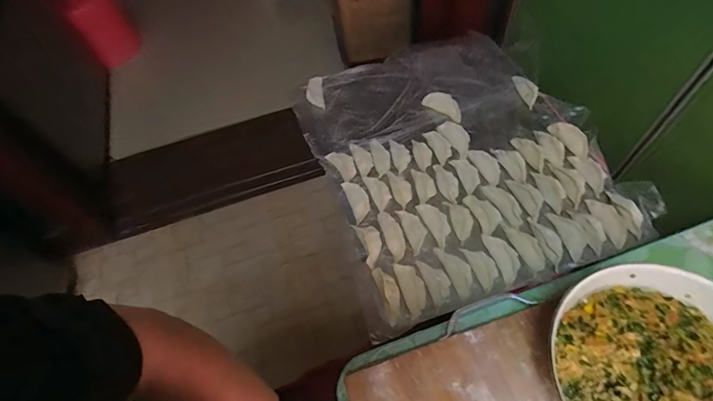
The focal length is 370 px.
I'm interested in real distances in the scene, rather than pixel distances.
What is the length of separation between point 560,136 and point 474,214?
20.5 centimetres

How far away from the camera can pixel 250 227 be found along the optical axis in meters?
1.13

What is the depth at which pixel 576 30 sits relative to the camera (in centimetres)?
89.8

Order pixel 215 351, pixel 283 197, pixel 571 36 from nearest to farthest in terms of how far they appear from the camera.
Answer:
pixel 215 351 < pixel 571 36 < pixel 283 197

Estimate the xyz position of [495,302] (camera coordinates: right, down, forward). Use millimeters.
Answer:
(164, 121, 443)

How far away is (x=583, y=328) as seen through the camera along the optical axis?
0.35 meters

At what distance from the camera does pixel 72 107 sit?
125.2 cm

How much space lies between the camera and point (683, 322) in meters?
0.34

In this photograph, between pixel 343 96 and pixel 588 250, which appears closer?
pixel 588 250

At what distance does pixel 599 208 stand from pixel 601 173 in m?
0.06

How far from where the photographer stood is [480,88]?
683 millimetres

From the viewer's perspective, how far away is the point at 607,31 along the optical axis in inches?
34.81

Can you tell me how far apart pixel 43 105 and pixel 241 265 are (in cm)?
74.7

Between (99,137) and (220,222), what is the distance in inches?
25.60

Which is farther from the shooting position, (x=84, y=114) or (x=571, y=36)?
(x=84, y=114)

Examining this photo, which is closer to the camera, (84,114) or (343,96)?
(343,96)

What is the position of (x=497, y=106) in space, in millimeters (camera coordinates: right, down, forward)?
(249, -165, 660)

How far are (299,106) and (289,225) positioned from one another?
0.50m

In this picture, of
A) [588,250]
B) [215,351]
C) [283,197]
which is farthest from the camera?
[283,197]

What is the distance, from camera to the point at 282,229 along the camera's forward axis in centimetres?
114.2

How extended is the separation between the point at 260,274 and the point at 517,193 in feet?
2.39

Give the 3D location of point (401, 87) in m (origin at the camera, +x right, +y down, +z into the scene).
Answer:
(0.086, -0.213, 0.707)

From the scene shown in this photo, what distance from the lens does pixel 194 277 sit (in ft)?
3.27
